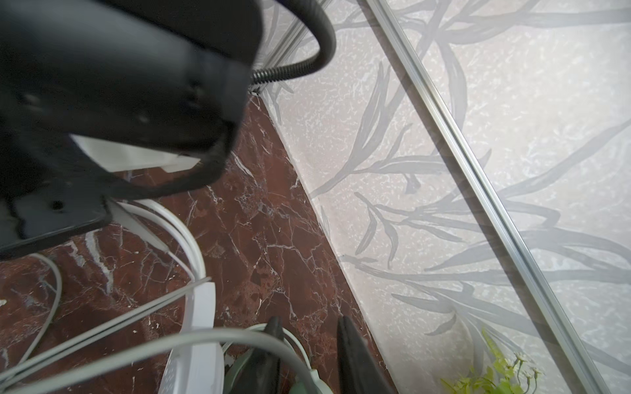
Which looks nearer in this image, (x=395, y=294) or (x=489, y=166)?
(x=489, y=166)

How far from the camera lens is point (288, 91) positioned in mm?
700

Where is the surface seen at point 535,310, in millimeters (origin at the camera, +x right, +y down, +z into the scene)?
(457, 209, 443)

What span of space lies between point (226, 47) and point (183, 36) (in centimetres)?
1.1

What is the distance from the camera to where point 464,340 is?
52.6 cm

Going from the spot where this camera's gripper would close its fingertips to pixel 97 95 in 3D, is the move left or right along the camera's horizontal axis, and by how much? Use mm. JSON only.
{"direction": "left", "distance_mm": 53}

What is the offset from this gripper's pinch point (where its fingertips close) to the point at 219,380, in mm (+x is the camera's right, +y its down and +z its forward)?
(-61, 70, 62)

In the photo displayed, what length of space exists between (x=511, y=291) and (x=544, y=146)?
0.904ft

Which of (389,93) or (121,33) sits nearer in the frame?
(121,33)

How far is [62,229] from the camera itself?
0.113 meters

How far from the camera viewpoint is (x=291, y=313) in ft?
1.532

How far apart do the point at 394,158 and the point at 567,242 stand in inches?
13.40

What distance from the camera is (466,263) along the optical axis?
0.500m

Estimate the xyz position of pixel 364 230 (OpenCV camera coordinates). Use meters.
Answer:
(0.161, 0.085, 0.628)

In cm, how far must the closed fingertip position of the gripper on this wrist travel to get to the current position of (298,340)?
42.0

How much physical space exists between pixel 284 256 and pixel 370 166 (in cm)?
31.0

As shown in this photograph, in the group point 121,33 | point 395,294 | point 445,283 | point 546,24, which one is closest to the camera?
point 121,33

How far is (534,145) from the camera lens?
1.338 feet

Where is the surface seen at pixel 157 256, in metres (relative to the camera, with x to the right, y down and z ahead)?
(-0.230, 0.084, 0.343)

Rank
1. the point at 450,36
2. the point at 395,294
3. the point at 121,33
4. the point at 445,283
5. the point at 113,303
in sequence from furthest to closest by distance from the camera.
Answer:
the point at 395,294, the point at 445,283, the point at 450,36, the point at 113,303, the point at 121,33

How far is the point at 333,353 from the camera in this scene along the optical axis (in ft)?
1.638

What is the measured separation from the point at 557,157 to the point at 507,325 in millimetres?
333

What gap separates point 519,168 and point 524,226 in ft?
0.354

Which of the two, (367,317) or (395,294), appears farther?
(367,317)

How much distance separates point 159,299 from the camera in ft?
1.000

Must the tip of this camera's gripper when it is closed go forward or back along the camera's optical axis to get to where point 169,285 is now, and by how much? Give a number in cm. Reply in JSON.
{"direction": "forward", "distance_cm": 24.3}

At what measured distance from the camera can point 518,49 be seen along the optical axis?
1.313ft
